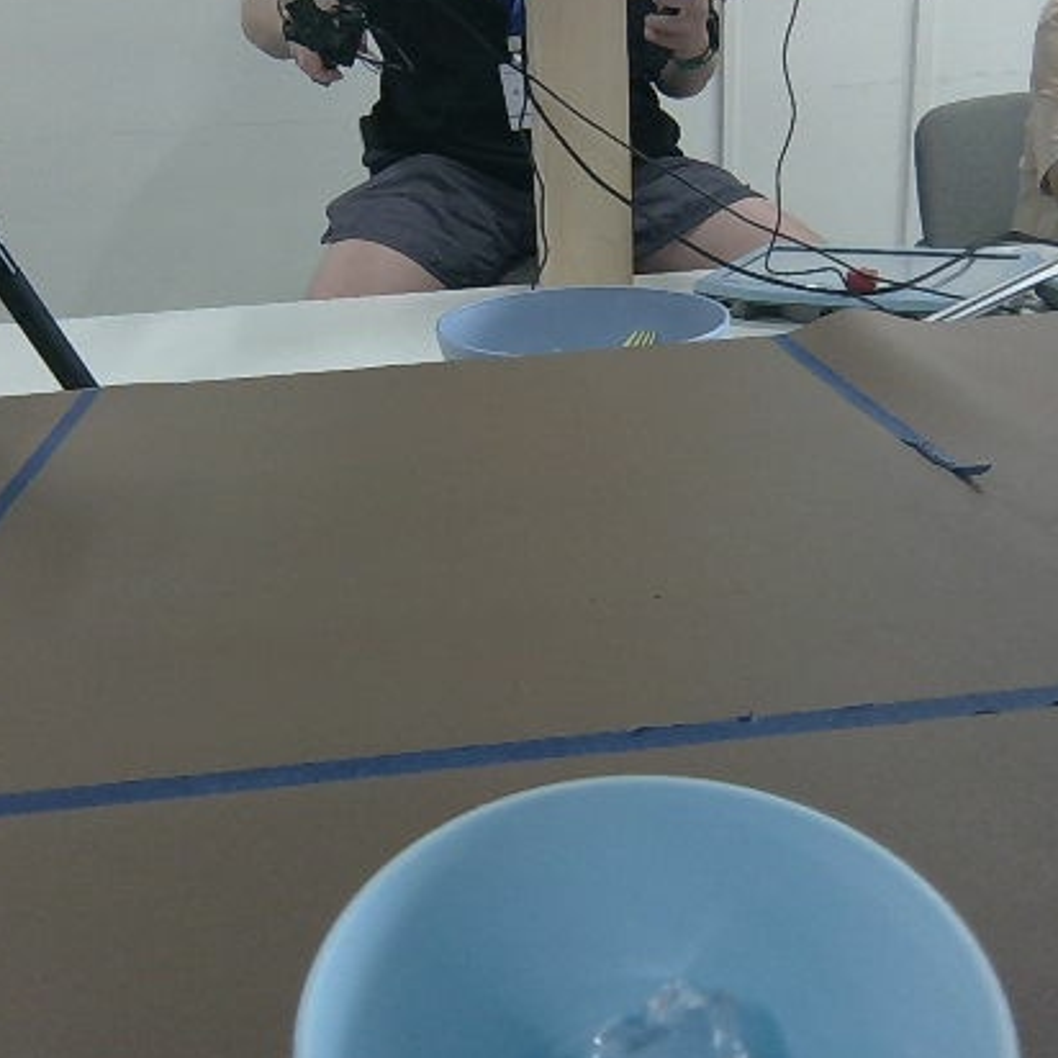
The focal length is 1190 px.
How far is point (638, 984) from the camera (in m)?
0.16
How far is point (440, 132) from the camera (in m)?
1.55
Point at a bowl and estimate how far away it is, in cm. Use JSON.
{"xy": [530, 928], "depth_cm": 15.9}
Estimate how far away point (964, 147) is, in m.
1.84
